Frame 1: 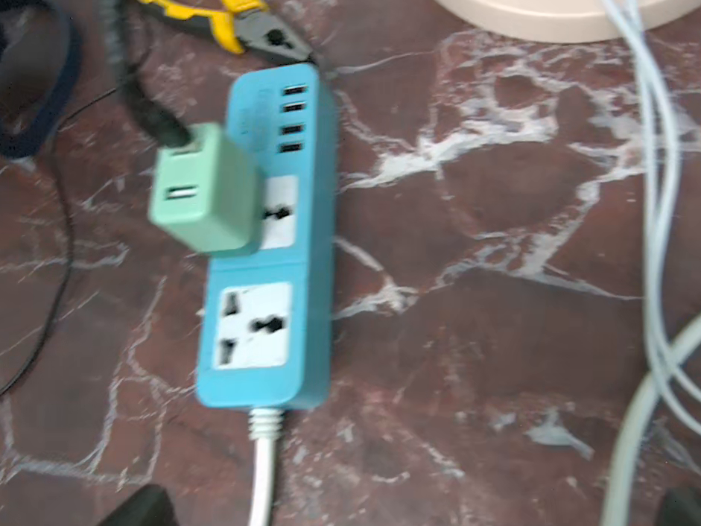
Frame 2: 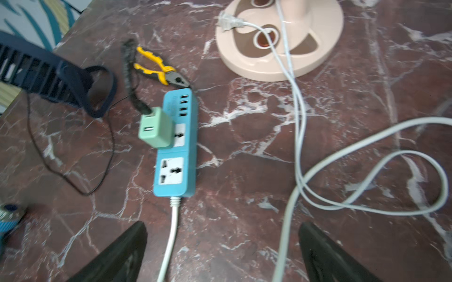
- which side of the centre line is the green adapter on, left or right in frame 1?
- left
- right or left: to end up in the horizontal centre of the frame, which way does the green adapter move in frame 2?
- right
